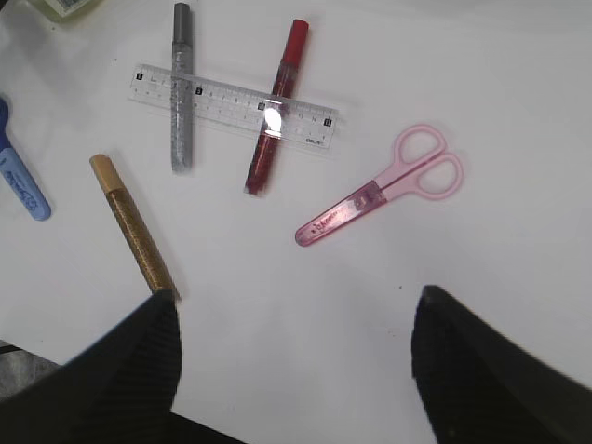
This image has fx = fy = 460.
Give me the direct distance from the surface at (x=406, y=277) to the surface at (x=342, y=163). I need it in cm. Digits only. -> 9.1
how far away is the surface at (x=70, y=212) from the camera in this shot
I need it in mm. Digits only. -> 370
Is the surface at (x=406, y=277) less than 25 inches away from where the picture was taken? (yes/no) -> Yes.
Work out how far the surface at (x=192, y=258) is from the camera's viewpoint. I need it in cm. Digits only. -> 34.5
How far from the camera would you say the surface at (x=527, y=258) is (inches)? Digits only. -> 11.6
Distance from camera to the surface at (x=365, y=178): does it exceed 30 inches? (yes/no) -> No.
